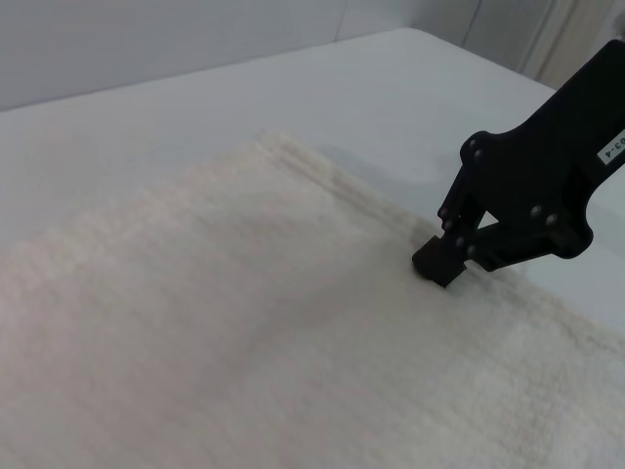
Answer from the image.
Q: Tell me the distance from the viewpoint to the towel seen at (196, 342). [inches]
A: 9.7 in
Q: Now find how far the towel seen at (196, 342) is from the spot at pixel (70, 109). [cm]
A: 20.1 cm
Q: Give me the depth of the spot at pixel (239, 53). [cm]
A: 48.6 cm
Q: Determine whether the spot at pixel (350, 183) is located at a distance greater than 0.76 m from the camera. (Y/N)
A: N
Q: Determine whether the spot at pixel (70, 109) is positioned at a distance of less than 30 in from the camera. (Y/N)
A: Y
